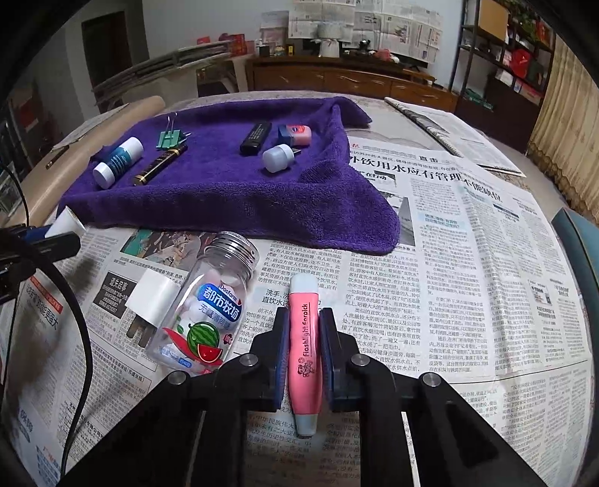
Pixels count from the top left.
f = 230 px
Question: Work out how far pixel (123, 300) is from the camera's viewpoint.
Answer: 130 mm

Question: Could you estimate how far the white charger plug near (152, 296) is from the camera?
Answer: 107 mm

Question: How far away from the viewer does the pink flashlight pen near (304, 338) sit?
Answer: 99 mm

Question: how far between the pink flashlight pen near (304, 338) and the white charger plug near (152, 296)
Answer: 85 mm

Question: Next: pixel (141, 387) or pixel (474, 193), which is closer to the camera?
Answer: Pixel (141, 387)

